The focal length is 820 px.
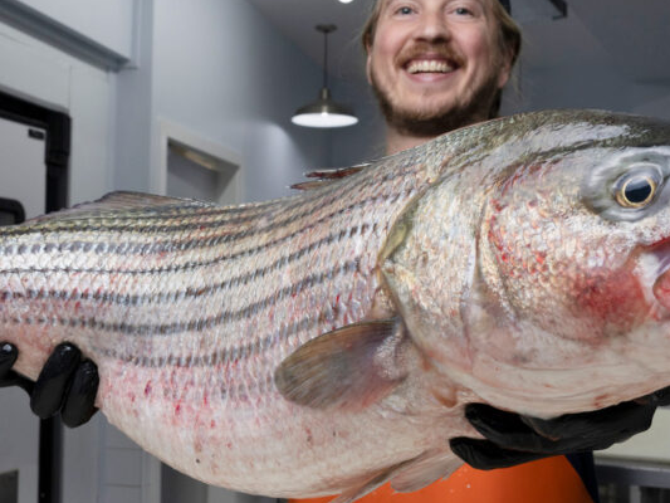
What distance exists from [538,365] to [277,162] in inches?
232

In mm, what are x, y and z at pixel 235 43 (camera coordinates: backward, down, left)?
(-5701, -1431, 685)

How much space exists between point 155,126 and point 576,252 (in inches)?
159

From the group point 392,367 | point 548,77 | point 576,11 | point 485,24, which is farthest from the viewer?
point 548,77

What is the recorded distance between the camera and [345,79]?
776 centimetres

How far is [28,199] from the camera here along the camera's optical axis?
3.73m

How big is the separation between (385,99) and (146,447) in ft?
3.19

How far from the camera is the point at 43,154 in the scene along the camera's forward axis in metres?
3.86

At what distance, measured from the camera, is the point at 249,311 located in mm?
949

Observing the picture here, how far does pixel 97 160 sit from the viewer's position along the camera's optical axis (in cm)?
433

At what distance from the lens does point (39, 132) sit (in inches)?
151

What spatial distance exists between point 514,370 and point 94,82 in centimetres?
396

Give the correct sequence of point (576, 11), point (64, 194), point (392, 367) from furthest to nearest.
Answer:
point (576, 11), point (64, 194), point (392, 367)

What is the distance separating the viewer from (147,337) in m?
1.05

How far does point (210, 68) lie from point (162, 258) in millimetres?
4439

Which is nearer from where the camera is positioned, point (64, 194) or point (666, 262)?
point (666, 262)

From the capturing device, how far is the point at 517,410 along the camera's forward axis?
78 cm

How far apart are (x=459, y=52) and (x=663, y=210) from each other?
1075 millimetres

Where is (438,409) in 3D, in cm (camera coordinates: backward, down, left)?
(-82, 16, -10)

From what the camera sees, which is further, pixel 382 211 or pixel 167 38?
pixel 167 38

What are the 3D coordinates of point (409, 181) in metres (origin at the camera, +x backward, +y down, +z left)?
(-0.86, -0.07, -0.08)

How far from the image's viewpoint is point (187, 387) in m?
0.99

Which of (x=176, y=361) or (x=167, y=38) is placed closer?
(x=176, y=361)
